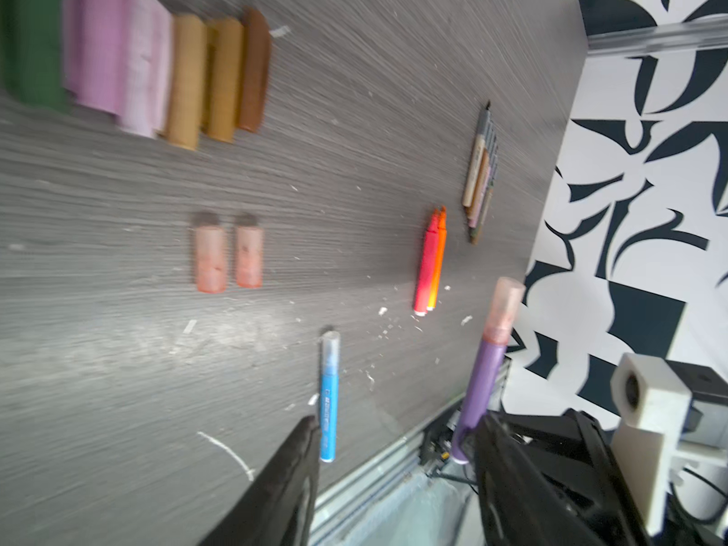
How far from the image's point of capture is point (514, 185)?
0.504 m

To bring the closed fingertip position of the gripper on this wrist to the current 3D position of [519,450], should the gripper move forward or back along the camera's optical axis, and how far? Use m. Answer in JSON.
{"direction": "back", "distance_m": 0.021}

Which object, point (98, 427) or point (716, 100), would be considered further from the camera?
point (716, 100)

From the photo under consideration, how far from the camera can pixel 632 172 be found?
0.601 meters

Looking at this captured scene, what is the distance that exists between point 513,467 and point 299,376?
0.738 feet

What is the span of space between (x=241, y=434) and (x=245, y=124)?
0.684 feet

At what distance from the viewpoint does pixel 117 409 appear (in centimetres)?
18.5

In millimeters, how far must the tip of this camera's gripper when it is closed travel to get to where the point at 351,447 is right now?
297

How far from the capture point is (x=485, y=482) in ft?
0.269

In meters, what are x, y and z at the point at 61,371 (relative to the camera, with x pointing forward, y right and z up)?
(0.163, -0.145, -0.044)

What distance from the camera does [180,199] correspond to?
0.176m

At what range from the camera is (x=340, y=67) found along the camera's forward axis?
218 millimetres

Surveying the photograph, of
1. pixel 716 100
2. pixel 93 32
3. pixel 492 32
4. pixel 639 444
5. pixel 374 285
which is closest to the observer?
pixel 93 32

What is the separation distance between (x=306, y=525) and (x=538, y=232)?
31.76 inches

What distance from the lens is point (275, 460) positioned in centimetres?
7.8

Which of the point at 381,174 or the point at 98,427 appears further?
the point at 381,174

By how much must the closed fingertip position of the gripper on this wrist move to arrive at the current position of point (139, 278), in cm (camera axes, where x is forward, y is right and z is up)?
(7.7, -12.7, 4.5)

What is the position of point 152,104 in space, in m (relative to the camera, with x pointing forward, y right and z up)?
(0.145, -0.095, 0.071)

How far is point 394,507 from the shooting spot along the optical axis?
18.75 inches

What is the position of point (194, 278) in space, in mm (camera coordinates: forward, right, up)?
(192, -100, -3)

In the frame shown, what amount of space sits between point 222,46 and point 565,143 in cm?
79.3

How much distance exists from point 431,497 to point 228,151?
0.651 metres

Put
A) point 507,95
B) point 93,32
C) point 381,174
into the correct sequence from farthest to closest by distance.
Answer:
point 507,95 → point 381,174 → point 93,32

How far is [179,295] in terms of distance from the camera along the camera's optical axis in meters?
0.190

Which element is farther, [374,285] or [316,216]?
[374,285]

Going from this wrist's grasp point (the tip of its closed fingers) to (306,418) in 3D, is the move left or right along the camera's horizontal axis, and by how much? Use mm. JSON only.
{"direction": "left", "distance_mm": 26}

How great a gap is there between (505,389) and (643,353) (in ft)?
1.037
